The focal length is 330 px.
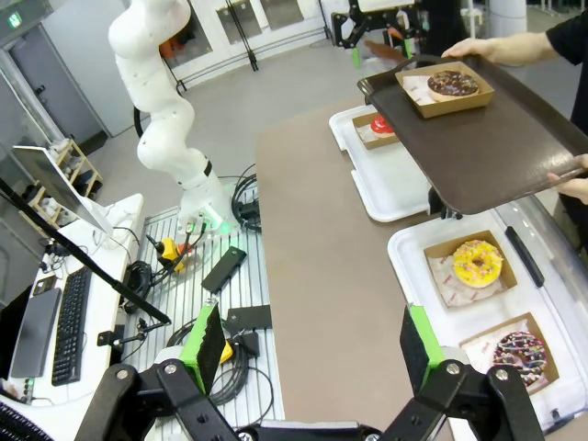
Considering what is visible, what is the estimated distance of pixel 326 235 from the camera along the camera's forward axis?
0.72 metres

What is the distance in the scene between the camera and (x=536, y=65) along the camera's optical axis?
2.37 metres

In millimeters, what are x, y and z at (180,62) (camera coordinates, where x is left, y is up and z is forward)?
(1498, 2188, 3840)

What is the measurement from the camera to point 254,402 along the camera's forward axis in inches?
26.38

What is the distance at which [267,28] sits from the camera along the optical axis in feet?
12.04

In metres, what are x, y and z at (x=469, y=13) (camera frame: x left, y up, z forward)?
(-1.603, 1.956, 2.274)

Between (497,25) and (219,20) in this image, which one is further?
(219,20)

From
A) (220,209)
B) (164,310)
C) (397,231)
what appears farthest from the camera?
(220,209)

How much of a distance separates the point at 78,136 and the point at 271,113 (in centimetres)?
326.6

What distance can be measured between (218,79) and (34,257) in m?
3.04

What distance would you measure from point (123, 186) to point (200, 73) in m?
1.97

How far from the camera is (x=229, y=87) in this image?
361.9 centimetres

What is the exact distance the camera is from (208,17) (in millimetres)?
3469

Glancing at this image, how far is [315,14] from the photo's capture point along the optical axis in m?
3.58

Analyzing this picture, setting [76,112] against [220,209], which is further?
[76,112]

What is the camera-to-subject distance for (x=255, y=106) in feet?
10.10

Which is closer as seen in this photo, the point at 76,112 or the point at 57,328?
the point at 57,328

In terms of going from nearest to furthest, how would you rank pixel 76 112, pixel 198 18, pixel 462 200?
pixel 462 200
pixel 198 18
pixel 76 112

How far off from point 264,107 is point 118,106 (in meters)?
2.31

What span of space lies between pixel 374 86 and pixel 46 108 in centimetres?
502.9

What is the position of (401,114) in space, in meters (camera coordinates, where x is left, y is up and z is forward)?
(-0.186, 0.195, 0.530)

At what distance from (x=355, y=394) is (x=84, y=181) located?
11.824ft

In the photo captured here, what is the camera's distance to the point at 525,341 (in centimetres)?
40.8
